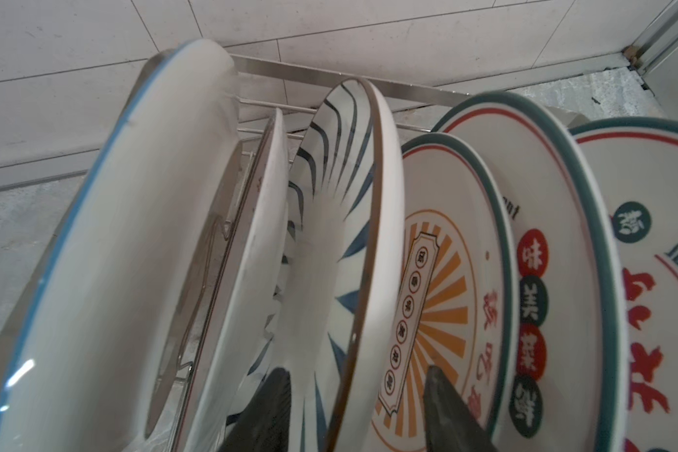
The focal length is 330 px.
A person stands in front of the camera, facing it. Which of their hands, right or left, is nearer to the red-character plates seen at (552, 247)?
A: left B: right
A

With col = int(2 * x / width), which index would the sunburst plate seen at (444, 289) get, column 1 or column 0?
A: column 1 B: column 0
A

To find the sunburst plate seen at (444, 289) in a copy of this photo rotated 180 degrees, should you look on the left or right?
A: left B: right
A

